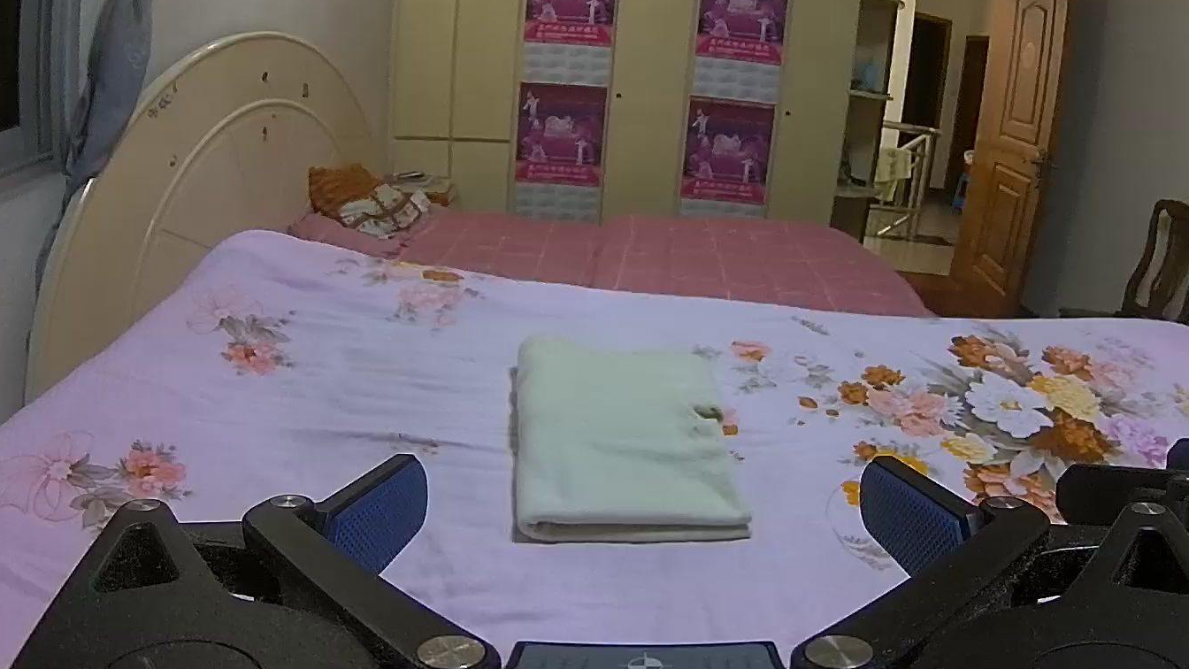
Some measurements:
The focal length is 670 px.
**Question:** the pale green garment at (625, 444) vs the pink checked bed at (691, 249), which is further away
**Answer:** the pink checked bed

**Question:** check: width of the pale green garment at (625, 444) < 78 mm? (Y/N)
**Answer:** N

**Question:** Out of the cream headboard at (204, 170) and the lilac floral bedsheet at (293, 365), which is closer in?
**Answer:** the lilac floral bedsheet

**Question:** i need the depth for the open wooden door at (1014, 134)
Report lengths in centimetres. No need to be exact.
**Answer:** 310 cm

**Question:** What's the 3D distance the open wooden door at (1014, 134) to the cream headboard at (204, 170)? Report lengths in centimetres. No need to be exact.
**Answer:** 357 cm

